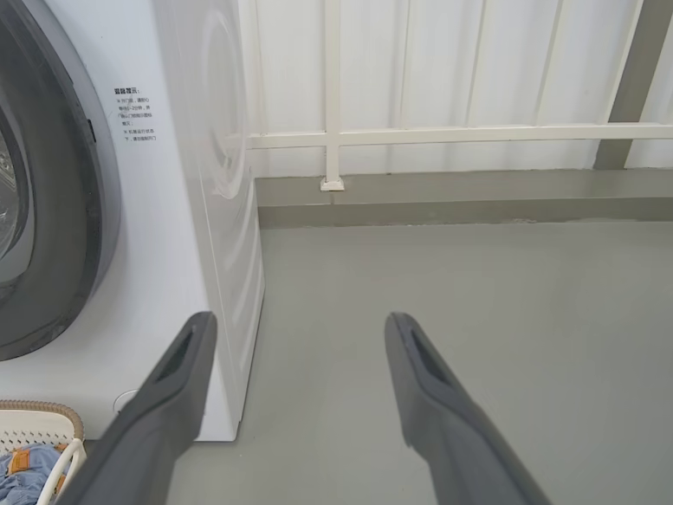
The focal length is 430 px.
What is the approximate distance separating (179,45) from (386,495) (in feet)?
1.828

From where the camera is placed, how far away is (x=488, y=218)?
124.6 cm

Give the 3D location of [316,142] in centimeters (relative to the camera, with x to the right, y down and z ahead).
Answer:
(-5.8, -30.0, 118.1)

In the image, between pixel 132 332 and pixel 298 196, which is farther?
pixel 298 196

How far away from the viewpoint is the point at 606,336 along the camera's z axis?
2.660 ft

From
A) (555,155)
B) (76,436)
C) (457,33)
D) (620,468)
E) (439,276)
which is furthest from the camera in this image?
(555,155)

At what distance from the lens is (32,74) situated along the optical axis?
29.1cm

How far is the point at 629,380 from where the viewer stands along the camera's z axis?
2.352 ft

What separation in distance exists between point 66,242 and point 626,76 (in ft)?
4.578

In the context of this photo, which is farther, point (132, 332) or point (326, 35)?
point (326, 35)

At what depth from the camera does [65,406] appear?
1.586ft

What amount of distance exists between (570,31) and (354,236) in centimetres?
74.7

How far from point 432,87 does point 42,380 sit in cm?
111.2

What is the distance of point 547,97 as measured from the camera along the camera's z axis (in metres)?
1.215

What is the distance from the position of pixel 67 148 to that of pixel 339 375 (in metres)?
0.544

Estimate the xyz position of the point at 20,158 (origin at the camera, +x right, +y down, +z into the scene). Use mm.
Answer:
(-271, -81, 337)

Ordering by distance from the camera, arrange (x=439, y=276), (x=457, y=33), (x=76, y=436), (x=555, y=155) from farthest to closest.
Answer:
1. (x=555, y=155)
2. (x=457, y=33)
3. (x=439, y=276)
4. (x=76, y=436)

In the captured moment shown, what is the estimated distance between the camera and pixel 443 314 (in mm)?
874

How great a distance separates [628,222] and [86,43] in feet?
4.332

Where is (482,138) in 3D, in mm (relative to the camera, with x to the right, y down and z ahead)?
(384, -306, 1204)

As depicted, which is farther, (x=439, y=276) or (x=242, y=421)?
(x=439, y=276)

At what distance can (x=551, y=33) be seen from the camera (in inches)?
44.63

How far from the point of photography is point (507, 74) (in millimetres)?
1183
